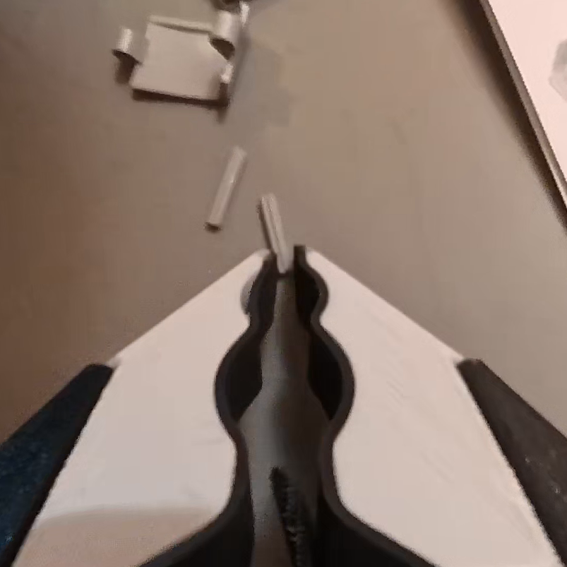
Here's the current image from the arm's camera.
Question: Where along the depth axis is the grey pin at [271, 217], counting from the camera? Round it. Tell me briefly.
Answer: Close to 0.16 meters.

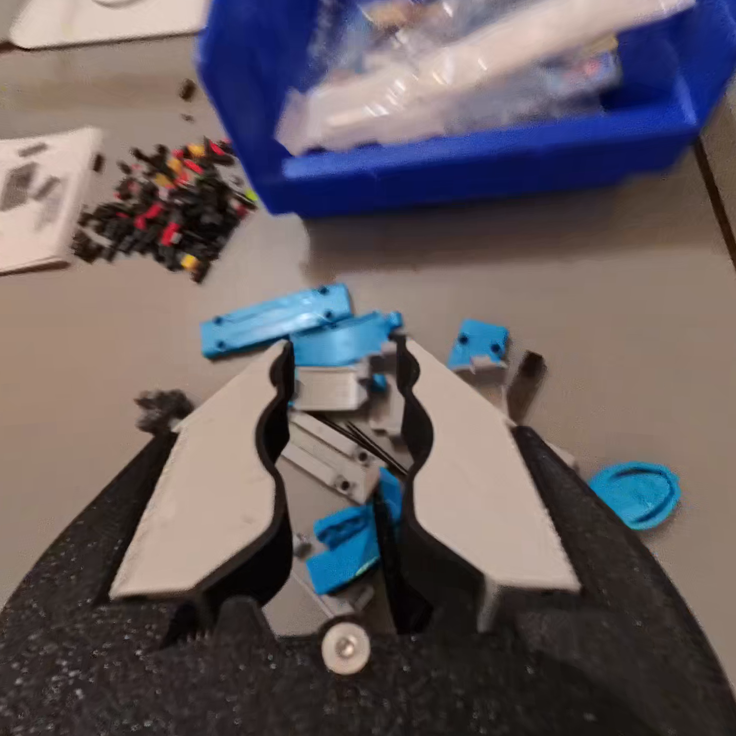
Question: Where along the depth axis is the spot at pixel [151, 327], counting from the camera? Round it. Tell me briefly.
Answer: Close to 0.25 meters.

